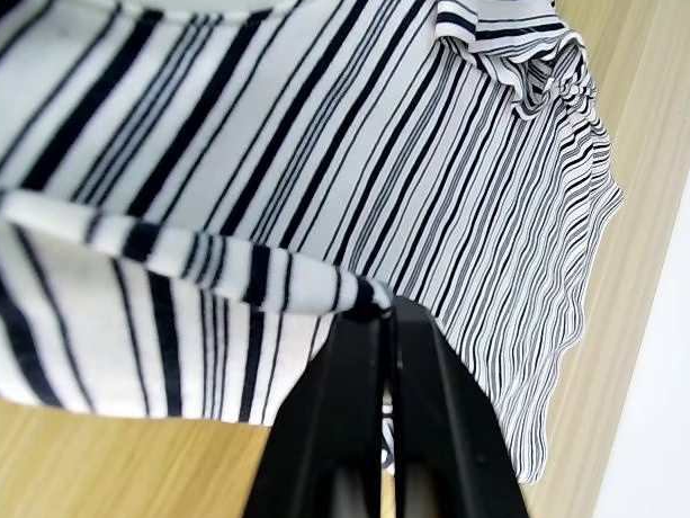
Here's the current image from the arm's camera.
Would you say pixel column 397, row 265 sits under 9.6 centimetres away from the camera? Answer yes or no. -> No.
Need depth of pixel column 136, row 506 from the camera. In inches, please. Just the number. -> 4.1
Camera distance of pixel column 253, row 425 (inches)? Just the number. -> 4.8
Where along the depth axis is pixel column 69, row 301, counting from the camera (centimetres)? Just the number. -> 8.5
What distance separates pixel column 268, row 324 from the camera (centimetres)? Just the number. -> 10.8
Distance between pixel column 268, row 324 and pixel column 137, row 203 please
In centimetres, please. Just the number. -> 5.0
